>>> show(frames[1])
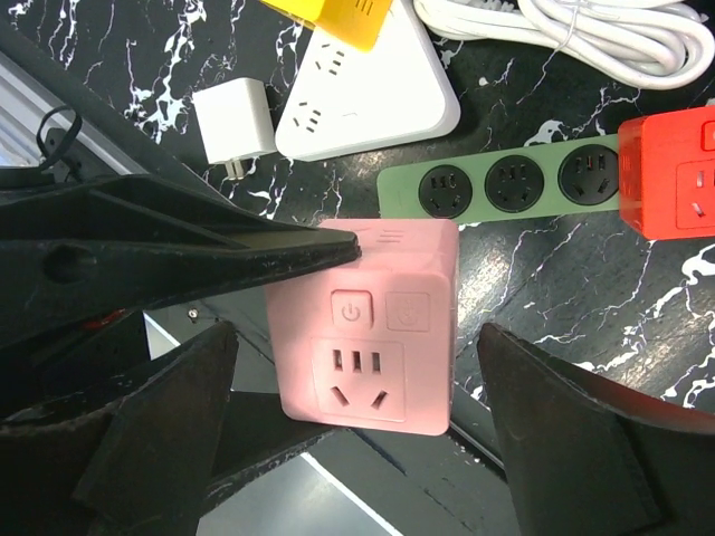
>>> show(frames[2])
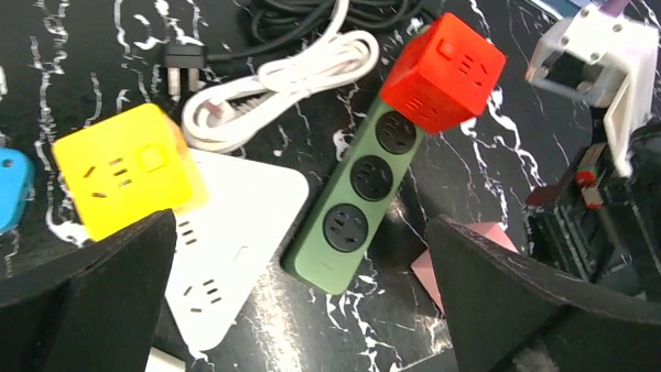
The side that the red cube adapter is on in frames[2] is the right.
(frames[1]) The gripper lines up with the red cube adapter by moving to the right.
